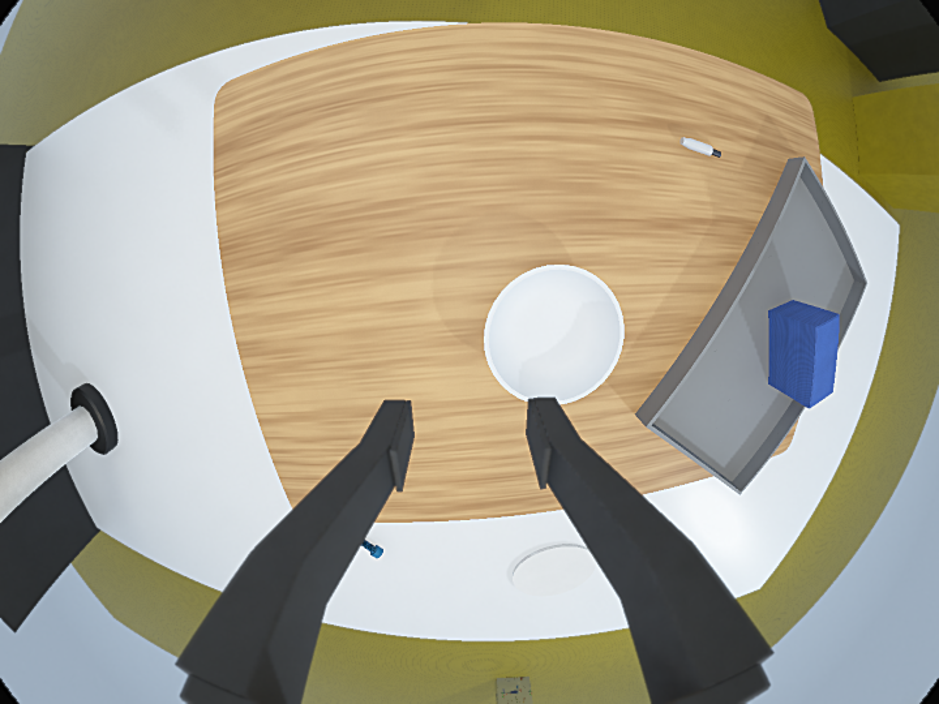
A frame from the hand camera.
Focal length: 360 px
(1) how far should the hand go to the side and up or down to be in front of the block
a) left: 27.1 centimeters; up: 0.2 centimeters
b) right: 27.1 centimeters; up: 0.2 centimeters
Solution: b
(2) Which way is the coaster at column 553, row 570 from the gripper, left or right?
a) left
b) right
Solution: b
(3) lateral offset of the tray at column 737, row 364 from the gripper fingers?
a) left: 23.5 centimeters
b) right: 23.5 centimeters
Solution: b
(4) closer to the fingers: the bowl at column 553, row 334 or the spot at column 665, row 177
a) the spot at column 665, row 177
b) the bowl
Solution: b
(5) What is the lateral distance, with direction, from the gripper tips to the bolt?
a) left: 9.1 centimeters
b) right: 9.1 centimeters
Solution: a
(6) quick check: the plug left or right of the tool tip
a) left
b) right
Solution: b
